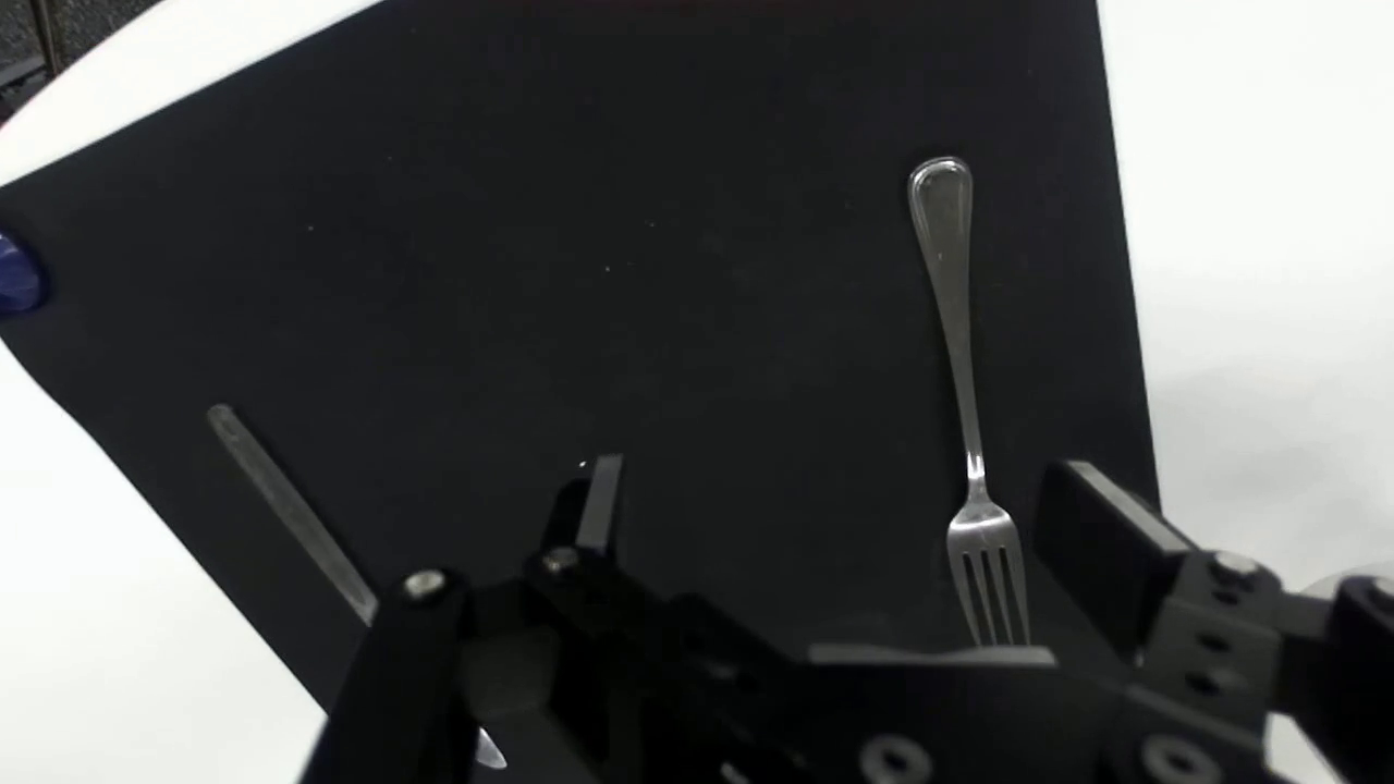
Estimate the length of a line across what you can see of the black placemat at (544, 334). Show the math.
Actual span ≈ 38.2 cm
Edges: (36, 378), (1129, 284)
Span in the image = √((1129 - 36)² + (378 - 284)²) = 1097 px
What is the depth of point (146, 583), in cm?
34.1
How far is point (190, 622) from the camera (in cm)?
35.0
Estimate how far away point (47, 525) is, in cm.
33.0
